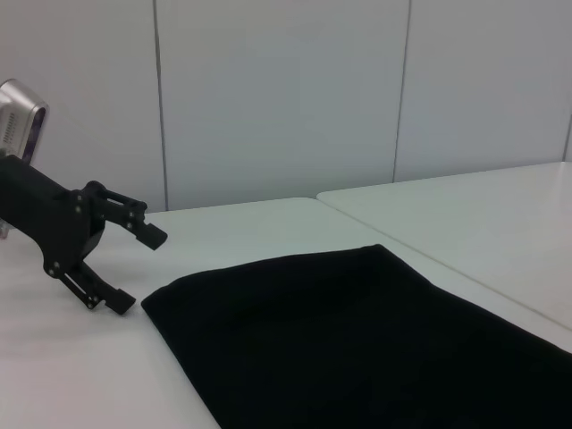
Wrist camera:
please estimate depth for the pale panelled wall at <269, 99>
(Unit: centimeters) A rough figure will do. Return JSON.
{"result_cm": 82}

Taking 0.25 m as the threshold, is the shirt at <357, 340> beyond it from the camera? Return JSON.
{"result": true}

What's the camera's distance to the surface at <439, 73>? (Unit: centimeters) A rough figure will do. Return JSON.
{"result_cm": 92}

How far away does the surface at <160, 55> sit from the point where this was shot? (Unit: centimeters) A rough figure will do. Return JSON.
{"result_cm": 74}

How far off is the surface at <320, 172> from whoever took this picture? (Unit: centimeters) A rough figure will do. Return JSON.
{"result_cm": 89}

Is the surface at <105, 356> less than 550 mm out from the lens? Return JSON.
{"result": true}

